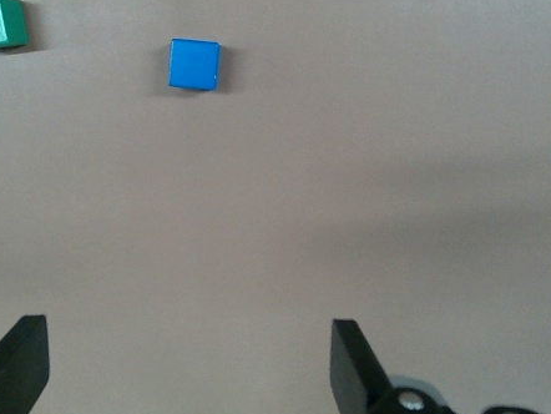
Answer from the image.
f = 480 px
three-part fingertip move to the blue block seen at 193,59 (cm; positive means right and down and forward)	-1.9, -11.9, +34.8
